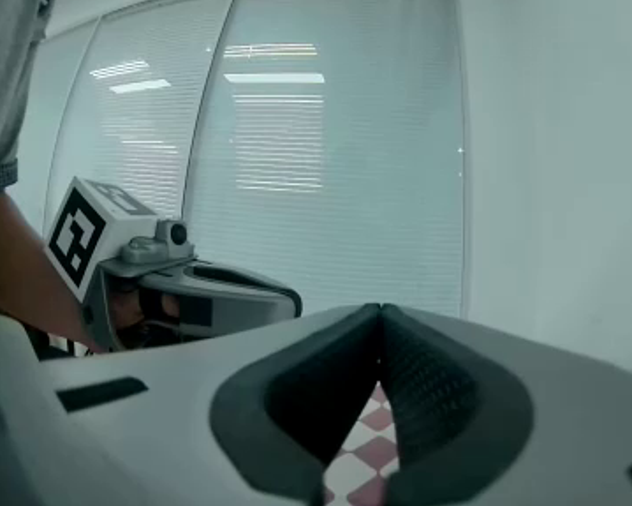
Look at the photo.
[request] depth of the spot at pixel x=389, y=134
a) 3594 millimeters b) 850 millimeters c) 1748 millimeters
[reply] b)
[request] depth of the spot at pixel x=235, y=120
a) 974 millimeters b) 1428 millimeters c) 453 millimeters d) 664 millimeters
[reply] a)
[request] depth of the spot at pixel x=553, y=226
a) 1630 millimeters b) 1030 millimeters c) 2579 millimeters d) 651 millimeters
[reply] d)
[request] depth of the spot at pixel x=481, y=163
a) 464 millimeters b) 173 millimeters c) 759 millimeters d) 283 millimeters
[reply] c)
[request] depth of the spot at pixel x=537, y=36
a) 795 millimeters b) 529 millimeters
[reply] b)
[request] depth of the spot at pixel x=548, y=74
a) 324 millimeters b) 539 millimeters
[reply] b)
